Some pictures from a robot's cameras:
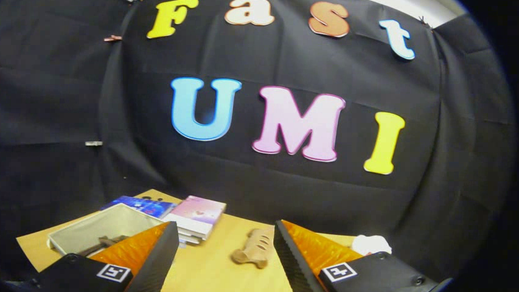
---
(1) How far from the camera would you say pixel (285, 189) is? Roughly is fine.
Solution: 33 in
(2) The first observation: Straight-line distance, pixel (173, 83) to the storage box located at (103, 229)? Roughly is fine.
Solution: 32 in
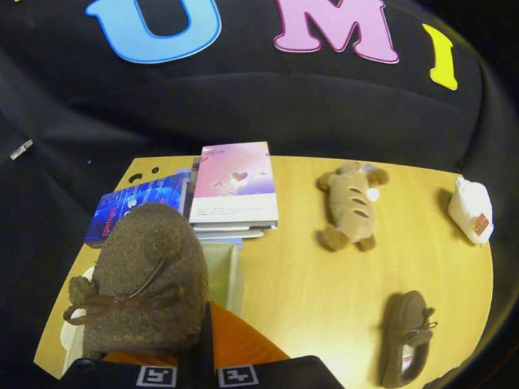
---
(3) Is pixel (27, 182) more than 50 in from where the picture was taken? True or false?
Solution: False
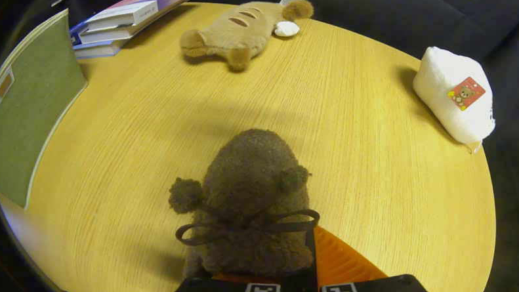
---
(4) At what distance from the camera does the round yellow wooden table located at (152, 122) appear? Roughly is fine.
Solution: 9 in
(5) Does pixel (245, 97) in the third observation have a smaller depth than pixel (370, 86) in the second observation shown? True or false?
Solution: True
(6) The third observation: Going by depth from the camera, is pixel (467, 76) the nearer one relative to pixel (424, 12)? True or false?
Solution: True
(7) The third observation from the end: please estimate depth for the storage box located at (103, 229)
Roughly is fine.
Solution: 15 in
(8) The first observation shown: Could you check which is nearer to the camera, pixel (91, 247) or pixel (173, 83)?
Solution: Pixel (91, 247)
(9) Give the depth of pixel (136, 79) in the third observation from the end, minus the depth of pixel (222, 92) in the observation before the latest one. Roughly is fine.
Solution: 14 in
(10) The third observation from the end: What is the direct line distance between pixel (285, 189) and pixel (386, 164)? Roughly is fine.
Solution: 19 in
